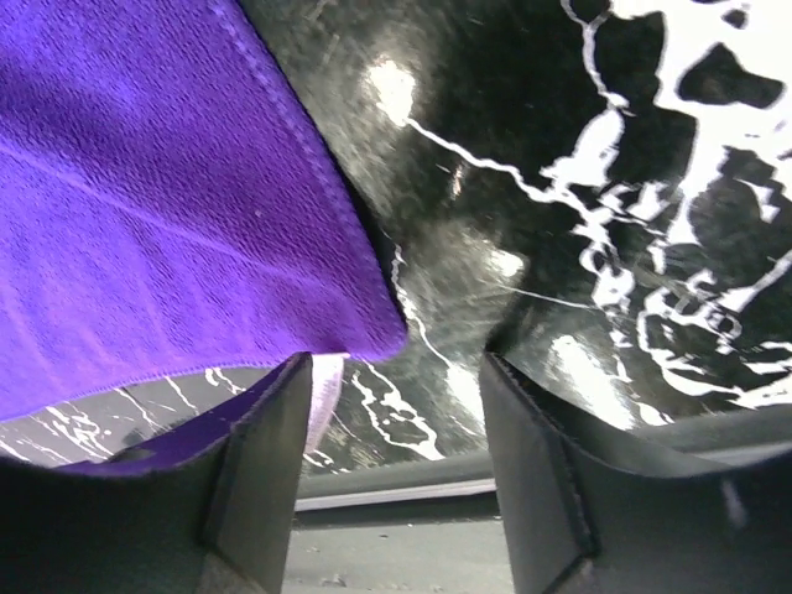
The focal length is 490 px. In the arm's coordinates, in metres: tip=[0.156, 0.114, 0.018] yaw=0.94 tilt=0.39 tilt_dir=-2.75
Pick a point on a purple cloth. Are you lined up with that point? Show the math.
Purple cloth: pixel (182, 235)
Going straight down, the gripper lands at: (403, 348)
Offset right in the image ≈ -0.065 m
Offset up in the image ≈ 0.035 m
Image right, in the arm's axes = (cos(yaw), sin(yaw)) = (cos(0.94), sin(0.94)) = (0.590, 0.808)
Image up, in the arm's axes = (-sin(yaw), cos(yaw)) = (-0.808, 0.590)
Move = offset right * image right + offset up * image up = -0.065 * (0.590, 0.808) + 0.035 * (-0.808, 0.590) = (-0.067, -0.032) m
New position = tip + move = (0.156, 0.114) + (-0.067, -0.032) = (0.089, 0.082) m
Distance to move = sqrt((-0.067)^2 + (-0.032)^2) = 0.074 m
Lined up (within 0.02 m)? 0.074 >= 0.02, so no
